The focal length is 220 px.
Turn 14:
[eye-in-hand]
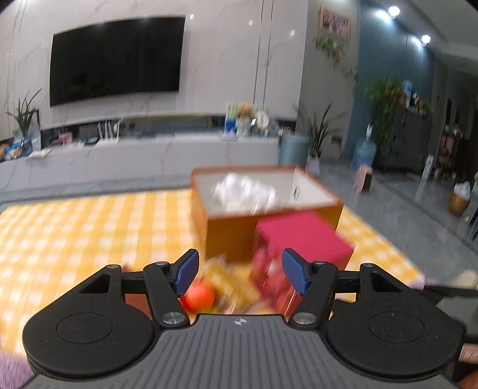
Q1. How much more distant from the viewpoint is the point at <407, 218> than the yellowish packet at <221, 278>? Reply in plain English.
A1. Around 1.120 m deeper.

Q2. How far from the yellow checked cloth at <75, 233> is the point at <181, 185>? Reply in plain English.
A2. Around 1.245 m, point to point.

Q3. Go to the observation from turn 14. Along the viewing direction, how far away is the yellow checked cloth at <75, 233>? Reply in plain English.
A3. The depth is 0.421 m.

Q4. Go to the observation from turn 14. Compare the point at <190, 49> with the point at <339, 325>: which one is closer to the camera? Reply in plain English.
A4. Looks like the point at <339, 325>.

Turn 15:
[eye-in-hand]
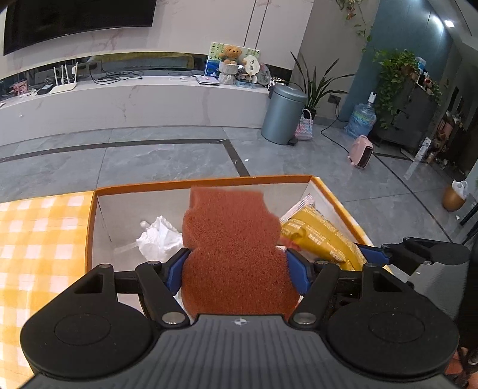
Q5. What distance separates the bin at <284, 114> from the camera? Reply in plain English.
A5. Roughly 1.398 m from the viewpoint.

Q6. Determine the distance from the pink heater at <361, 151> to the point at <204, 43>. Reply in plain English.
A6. Around 1.406 m.

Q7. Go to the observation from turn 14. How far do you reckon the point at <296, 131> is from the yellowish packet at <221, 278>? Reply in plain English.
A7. It's about 2.097 m.

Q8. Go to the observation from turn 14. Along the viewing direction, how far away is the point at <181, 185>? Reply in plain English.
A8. I'd estimate 1.649 m.

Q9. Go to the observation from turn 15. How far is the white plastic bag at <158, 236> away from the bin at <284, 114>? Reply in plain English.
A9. Somewhere around 1.408 m.

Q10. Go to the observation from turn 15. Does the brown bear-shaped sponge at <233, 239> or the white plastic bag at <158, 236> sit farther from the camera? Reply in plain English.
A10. My answer is the white plastic bag.

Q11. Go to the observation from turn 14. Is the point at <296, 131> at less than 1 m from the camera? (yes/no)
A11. No.

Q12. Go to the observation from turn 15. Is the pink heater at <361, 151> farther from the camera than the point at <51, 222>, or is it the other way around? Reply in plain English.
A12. The pink heater at <361, 151> lies farther out.

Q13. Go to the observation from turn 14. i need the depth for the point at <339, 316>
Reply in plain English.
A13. The depth is 0.058 m.

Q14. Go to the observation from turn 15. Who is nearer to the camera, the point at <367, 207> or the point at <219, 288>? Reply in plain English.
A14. Looks like the point at <219, 288>.

